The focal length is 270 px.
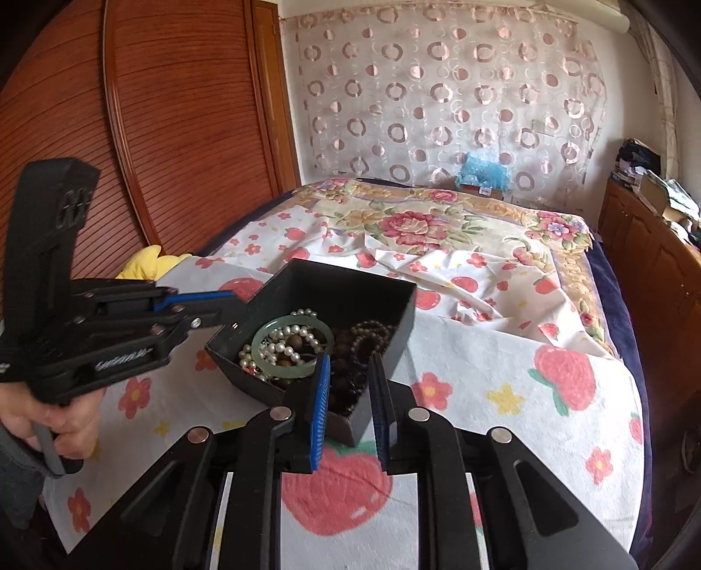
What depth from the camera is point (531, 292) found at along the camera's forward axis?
56.7cm

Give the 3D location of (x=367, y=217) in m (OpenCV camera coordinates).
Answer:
(0.075, -0.324, 1.092)

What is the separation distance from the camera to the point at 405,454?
67 mm

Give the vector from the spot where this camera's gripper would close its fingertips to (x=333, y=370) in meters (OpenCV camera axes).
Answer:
(-0.013, 0.020, 0.070)

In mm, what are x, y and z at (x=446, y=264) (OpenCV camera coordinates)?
(292, -94, 779)

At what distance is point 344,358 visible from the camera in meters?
0.20

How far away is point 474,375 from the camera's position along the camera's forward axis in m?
0.21

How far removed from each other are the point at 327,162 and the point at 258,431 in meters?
2.31

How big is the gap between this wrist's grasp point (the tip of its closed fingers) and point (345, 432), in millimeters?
53

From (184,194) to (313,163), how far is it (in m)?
1.53

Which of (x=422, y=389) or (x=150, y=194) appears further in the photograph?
(x=150, y=194)

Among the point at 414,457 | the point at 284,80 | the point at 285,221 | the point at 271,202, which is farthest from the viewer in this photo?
the point at 284,80

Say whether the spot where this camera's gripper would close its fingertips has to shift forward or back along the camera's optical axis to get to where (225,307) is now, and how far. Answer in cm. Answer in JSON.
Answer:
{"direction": "forward", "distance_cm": 2.7}

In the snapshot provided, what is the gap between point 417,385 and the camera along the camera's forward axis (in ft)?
0.69

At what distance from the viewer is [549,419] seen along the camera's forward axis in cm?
16.0

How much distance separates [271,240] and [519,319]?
2.616ft

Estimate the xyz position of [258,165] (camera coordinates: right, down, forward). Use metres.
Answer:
(-0.437, -0.620, 1.132)

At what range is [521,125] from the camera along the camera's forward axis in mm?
1255

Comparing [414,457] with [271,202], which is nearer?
[414,457]

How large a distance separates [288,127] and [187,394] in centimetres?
227.2

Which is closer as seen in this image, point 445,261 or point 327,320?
point 327,320

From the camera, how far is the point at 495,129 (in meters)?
1.38

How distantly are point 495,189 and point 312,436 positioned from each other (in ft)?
6.24

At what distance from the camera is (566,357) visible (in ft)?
0.65

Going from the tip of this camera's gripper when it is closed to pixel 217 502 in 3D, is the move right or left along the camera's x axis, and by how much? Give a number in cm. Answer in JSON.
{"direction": "left", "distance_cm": 3.8}

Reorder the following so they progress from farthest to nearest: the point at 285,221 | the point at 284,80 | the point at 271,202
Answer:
the point at 284,80, the point at 271,202, the point at 285,221
